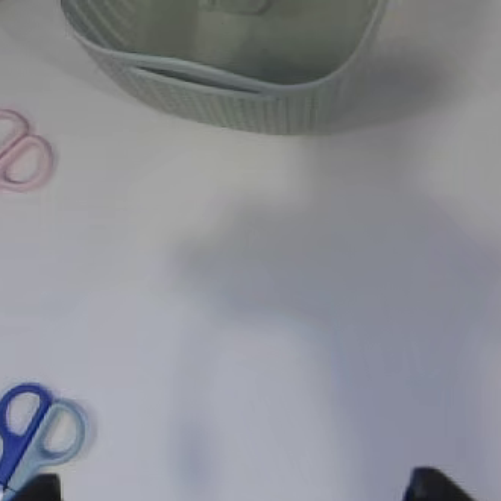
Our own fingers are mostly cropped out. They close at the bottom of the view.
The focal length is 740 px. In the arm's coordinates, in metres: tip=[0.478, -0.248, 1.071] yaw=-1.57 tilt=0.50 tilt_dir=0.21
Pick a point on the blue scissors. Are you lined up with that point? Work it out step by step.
Blue scissors: at (23, 447)
Spot straight below the gripper: (279, 415)
Error right in the picture: about -0.139 m
Error up in the picture: about -0.017 m
Picture right, in the arm's axes = (cos(yaw), sin(yaw)) = (cos(-1.57), sin(-1.57)) = (0.001, -1.000)
Picture up, in the arm's axes = (-sin(yaw), cos(yaw)) = (1.000, 0.001)
Move = error right * picture right + error up * picture up = -0.139 * (0.001, -1.000) + (-0.017) * (1.000, 0.001) = (-0.017, 0.139) m
New position = tip + move = (0.478, -0.248) + (-0.017, 0.139) = (0.461, -0.109) m
Distance to move = sqrt((-0.017)^2 + 0.139^2) = 0.140 m
Lined up (within 0.02 m)? 0.140 >= 0.02, so no
